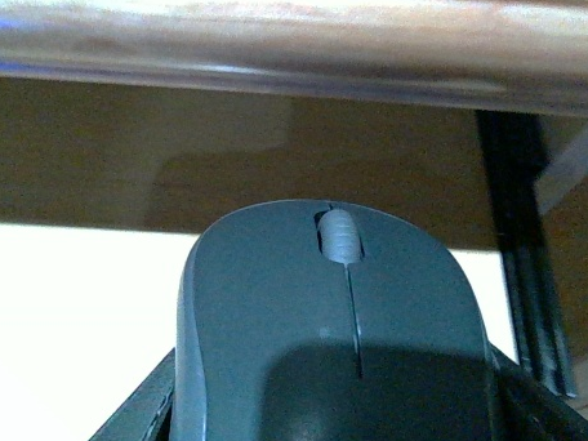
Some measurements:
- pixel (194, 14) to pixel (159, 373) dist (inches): 2
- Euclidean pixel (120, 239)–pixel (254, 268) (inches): 3
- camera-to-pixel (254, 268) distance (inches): 3
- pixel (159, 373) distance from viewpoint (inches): 3
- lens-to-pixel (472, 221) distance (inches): 6
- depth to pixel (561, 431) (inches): 3
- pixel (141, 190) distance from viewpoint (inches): 6
